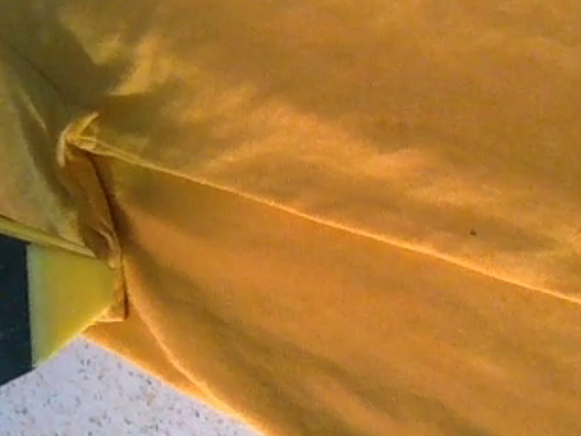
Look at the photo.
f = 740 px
(1) Tell me the distance between the camera and pixel (21, 391). I need it in centimetres. Reply in plain English.
Solution: About 33.3 centimeters from the camera.
(2) Tell me the distance between the camera and pixel (395, 93). I need it in centimetres. Reply in plain English.
Solution: About 20.1 centimeters from the camera.
(3) Tell me the distance between the camera and pixel (224, 335). I need it in centimetres. Reply in plain English.
Solution: About 24.8 centimeters from the camera.
(4) Tell me the distance between the camera and pixel (128, 301). I need it in centimetres. Reply in plain English.
Solution: About 27.4 centimeters from the camera.
(5) Tell me the distance between the camera and pixel (384, 303). I need it in centimetres. Reply in plain English.
Solution: About 21.4 centimeters from the camera.
